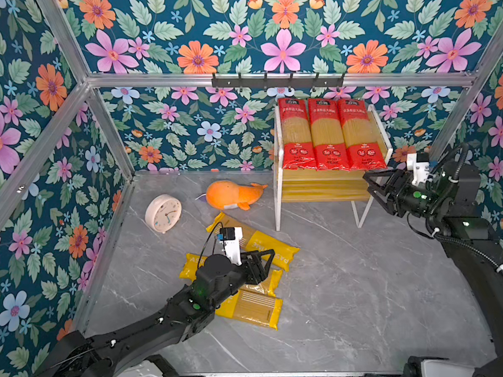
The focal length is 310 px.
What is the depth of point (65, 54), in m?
0.87
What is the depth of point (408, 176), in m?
0.65
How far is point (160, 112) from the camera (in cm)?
106.0
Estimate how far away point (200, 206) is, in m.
1.12
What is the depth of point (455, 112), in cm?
102.8
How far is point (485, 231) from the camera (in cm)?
53.6
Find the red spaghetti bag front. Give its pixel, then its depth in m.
(298, 153), 0.772 m
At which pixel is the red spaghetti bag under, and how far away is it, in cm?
(326, 124), 85.0 cm
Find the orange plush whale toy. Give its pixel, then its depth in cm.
(220, 194), 107.5 cm
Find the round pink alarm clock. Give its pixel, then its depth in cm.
(164, 212), 101.7 cm
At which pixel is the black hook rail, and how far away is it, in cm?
(239, 84), 93.3 cm
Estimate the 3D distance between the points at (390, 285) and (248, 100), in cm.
73.9
